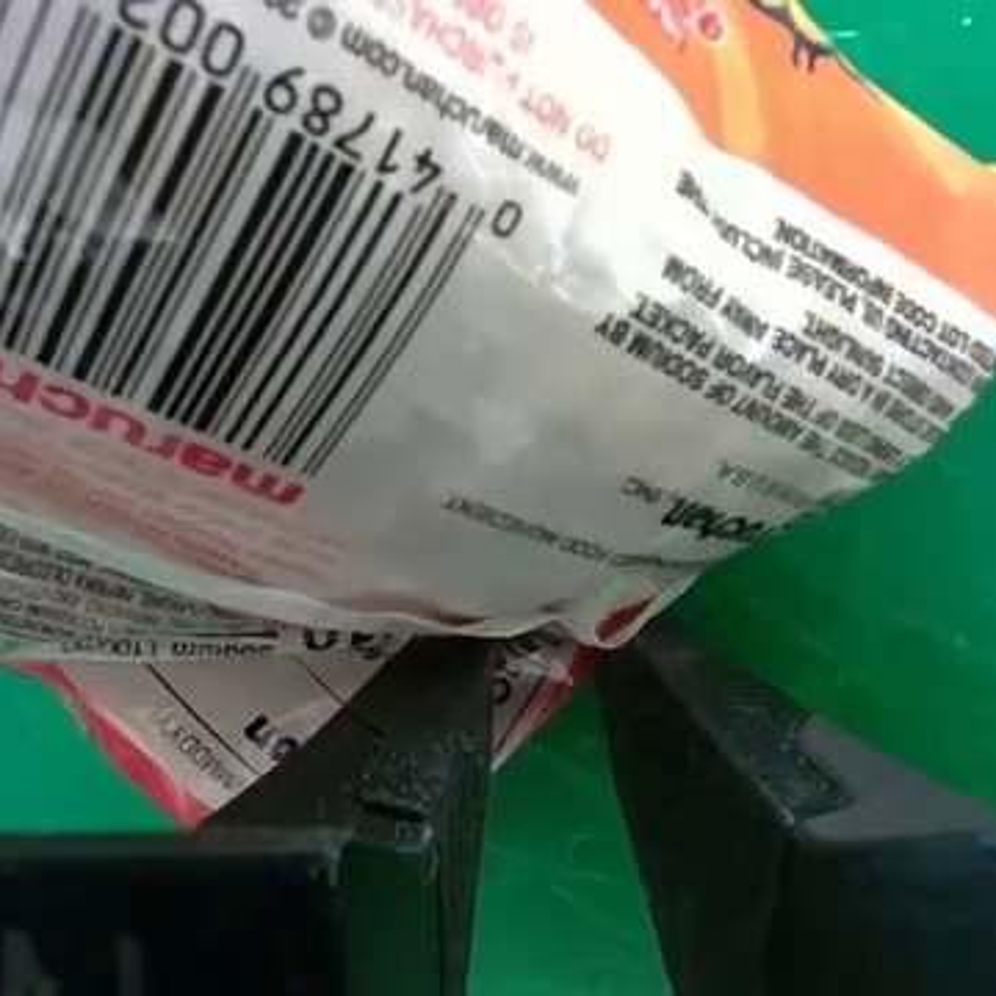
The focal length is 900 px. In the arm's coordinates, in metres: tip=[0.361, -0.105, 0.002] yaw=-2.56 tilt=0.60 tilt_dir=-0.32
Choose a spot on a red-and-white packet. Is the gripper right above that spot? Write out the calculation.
Red-and-white packet: pixel (250, 726)
Spot straight below the gripper: (562, 651)
Offset right in the picture ~ -0.027 m
Offset up in the picture ~ -0.008 m
Picture right, in the arm's axes = (cos(yaw), sin(yaw)) = (cos(-2.56), sin(-2.56)) = (-0.836, -0.549)
Picture up, in the arm's axes = (-sin(yaw), cos(yaw)) = (0.549, -0.836)
Move = offset right * picture right + offset up * picture up = -0.027 * (-0.836, -0.549) + (-0.008) * (0.549, -0.836) = (0.018, 0.022) m
Goal = tip + move = (0.361, -0.105) + (0.018, 0.022) = (0.379, -0.083) m
Length of the move = sqrt(0.018**2 + 0.022**2) = 0.028 m
Lined up (within 0.02 m)? 0.028 >= 0.02, so no
